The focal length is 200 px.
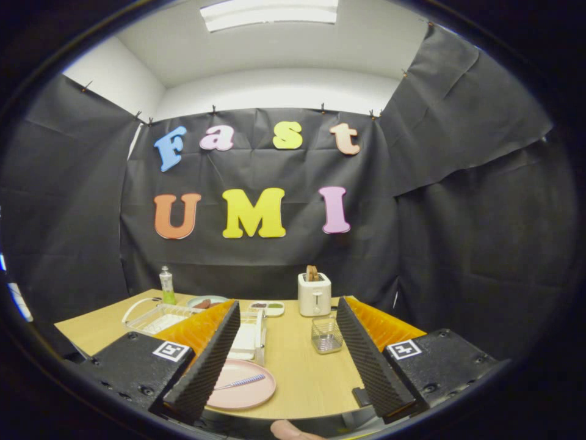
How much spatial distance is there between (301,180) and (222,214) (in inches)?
19.70

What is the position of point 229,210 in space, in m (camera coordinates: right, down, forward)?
(-0.352, -0.062, 1.051)

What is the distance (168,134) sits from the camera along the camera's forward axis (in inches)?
41.39

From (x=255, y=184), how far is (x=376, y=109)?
4.033 ft

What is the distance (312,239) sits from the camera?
42.27 inches

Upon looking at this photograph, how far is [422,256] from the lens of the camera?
0.847 metres

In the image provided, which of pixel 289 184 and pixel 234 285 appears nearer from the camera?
pixel 234 285

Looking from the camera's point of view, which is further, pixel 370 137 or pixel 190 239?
pixel 370 137

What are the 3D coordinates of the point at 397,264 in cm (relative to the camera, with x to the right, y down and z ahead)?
(66.4, 31.9, 108.8)

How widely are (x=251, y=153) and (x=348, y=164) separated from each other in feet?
1.979

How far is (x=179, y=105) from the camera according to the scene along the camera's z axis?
1.119m

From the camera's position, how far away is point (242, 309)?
2.437ft

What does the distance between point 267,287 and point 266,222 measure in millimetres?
407

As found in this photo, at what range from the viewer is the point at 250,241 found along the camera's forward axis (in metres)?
1.043

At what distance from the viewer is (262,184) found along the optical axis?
3.573ft

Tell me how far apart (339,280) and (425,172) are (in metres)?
0.827

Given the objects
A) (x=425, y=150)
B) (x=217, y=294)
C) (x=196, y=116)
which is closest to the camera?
(x=425, y=150)

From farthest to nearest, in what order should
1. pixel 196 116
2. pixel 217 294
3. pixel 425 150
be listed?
1. pixel 196 116
2. pixel 217 294
3. pixel 425 150

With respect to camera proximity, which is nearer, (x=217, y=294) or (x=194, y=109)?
(x=217, y=294)

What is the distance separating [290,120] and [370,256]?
1.132 m

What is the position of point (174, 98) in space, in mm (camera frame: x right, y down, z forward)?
(-1021, -1241, 1137)

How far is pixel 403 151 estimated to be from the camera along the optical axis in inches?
37.80

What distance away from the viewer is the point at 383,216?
112.0 cm
